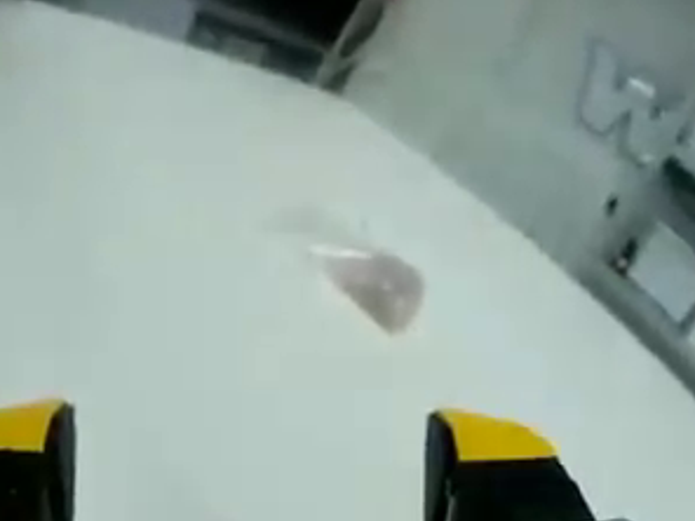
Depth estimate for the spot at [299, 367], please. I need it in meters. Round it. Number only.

0.26

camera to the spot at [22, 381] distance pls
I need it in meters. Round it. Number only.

0.15

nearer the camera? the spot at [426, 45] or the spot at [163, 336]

spot at [163, 336]

